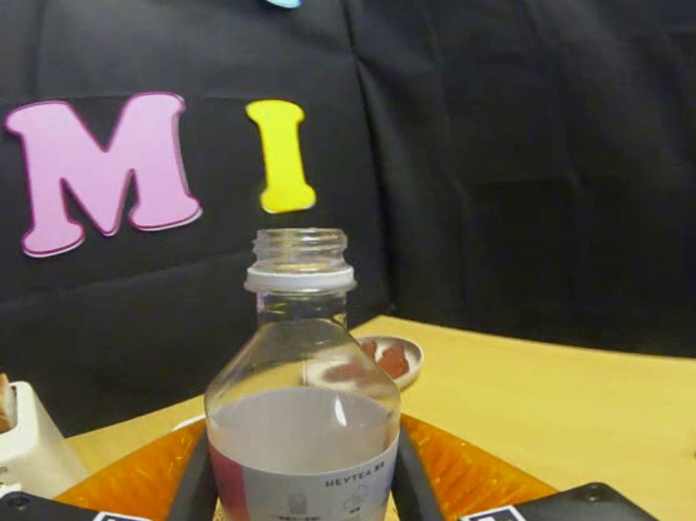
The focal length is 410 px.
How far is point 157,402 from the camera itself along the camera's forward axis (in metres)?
0.680

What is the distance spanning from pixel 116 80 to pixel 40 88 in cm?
15.6

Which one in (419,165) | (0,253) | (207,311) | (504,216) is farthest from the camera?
(419,165)

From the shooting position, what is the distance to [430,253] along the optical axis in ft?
3.941

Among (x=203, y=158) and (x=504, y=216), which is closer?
(x=203, y=158)

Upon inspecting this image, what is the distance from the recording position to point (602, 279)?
916 millimetres

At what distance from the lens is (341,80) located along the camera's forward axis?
111.0cm

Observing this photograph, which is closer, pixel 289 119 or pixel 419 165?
pixel 289 119

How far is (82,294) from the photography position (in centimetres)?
59.1

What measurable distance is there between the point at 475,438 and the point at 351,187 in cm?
84.2

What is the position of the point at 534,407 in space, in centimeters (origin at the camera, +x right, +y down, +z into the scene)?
(24.4, 21.6, 45.9)

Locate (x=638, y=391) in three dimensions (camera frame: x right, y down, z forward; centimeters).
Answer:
(39.2, 19.9, 41.9)

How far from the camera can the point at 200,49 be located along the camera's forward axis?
0.764m

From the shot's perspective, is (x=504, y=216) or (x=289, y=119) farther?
(x=504, y=216)

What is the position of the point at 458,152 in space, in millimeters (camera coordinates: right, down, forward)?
(316, -347, 1095)

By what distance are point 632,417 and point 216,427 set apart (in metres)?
0.498

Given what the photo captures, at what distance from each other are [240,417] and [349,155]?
3.548 ft

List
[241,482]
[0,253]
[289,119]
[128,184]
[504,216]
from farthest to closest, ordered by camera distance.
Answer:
1. [504,216]
2. [289,119]
3. [128,184]
4. [0,253]
5. [241,482]

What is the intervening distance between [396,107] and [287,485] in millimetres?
1236

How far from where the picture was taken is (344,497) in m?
0.096

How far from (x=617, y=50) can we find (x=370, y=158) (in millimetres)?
812

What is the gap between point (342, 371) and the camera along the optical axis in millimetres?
108

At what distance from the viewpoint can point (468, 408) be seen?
50.7 cm
